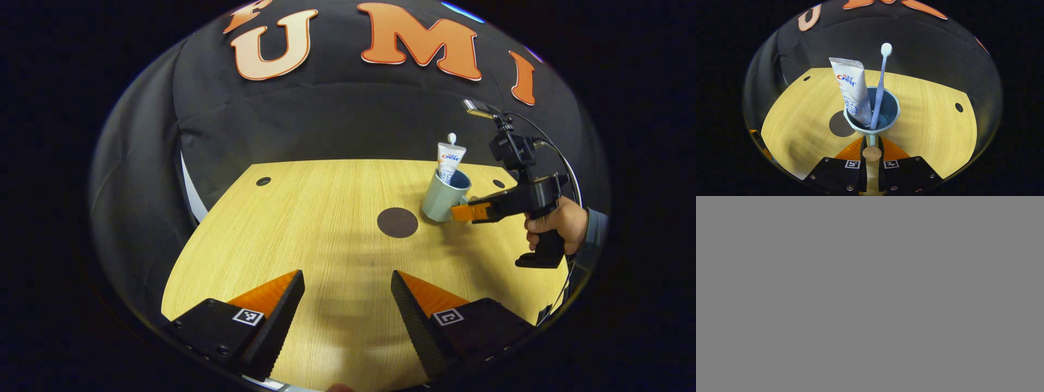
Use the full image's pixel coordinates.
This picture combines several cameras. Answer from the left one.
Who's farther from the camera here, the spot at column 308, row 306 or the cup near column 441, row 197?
the cup near column 441, row 197

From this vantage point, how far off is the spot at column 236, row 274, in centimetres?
approximately 22.8 centimetres

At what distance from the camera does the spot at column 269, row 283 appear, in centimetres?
approximately 10.7 centimetres

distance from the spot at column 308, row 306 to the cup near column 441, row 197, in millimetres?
approximately 286 millimetres

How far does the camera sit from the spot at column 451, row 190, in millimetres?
approximately 243 millimetres

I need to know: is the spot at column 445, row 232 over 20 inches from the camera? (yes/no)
no

